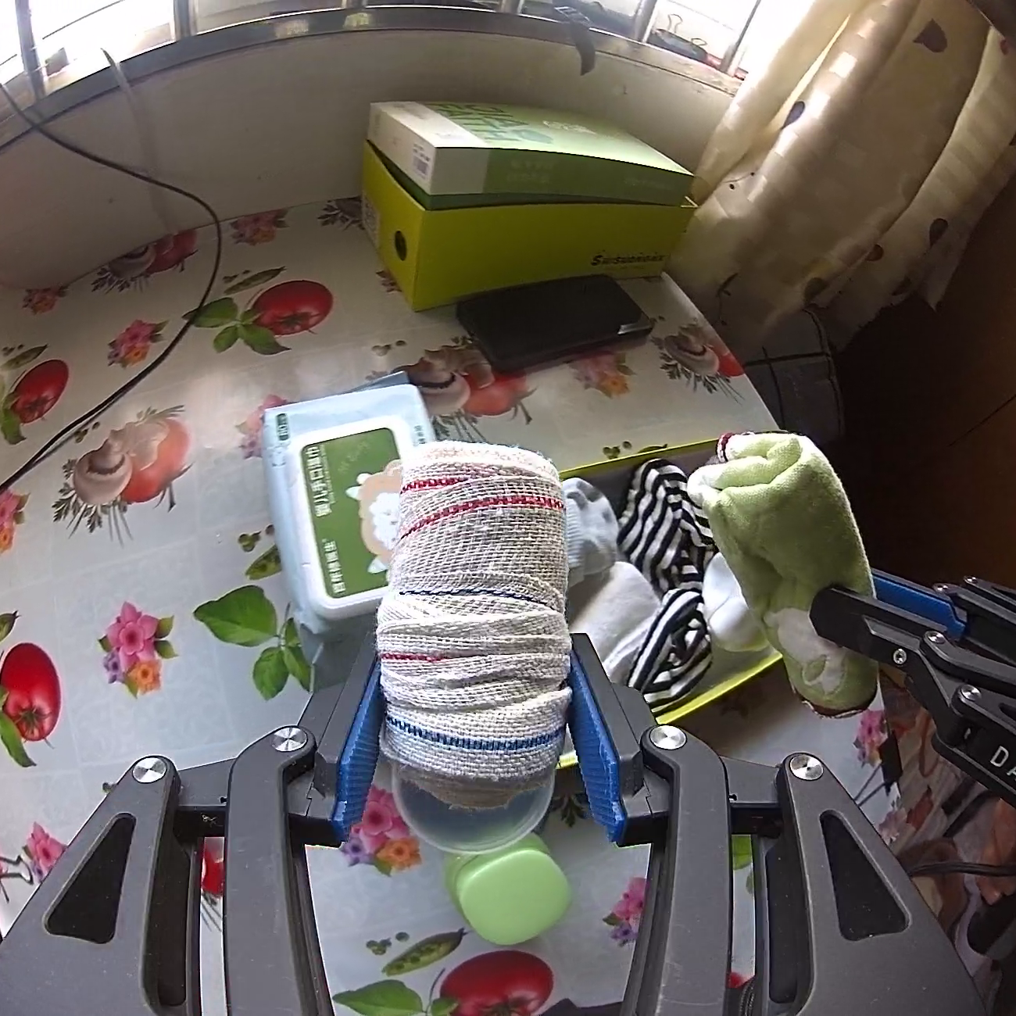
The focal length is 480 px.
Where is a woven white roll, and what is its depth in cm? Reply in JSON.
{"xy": [473, 636], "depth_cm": 9.4}
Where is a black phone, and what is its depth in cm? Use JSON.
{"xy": [563, 319], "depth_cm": 36.3}
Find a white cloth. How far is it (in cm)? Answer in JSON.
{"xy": [733, 626], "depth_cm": 24.8}
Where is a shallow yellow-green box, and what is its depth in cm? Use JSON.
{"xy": [442, 255], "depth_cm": 31.1}
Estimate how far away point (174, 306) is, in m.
0.329
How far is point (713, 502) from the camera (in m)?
0.148
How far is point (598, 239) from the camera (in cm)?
35.0
